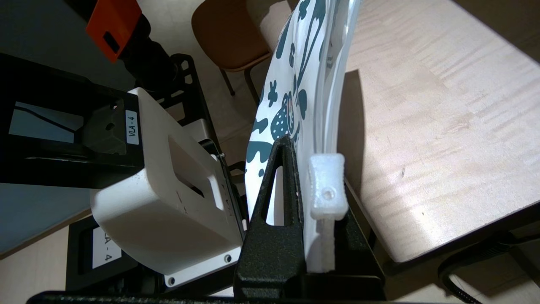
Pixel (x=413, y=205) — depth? 25.1 cm
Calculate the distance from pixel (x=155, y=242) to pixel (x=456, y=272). 94.0 cm
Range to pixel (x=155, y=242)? 31.4 cm
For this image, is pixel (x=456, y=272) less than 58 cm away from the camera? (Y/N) N
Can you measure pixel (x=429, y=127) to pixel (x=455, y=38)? 12.3 cm
